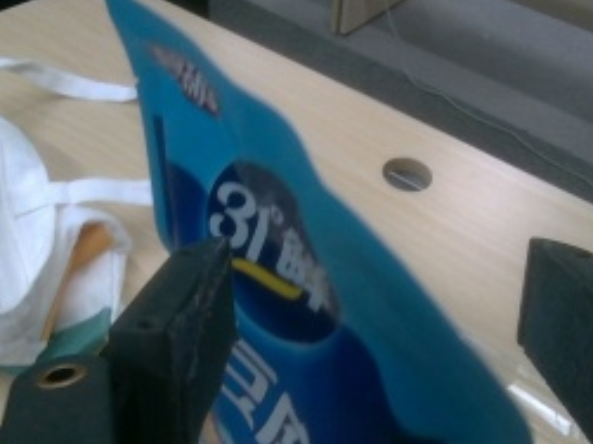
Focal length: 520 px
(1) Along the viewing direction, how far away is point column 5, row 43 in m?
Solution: 0.63 m
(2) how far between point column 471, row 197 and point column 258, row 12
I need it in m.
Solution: 1.80 m
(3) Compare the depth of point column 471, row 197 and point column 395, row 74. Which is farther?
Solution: point column 395, row 74
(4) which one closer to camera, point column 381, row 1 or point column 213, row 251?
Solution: point column 213, row 251
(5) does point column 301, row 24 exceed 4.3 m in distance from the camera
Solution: nope
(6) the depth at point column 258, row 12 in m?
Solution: 2.07 m
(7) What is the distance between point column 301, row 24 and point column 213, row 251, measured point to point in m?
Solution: 2.07 m
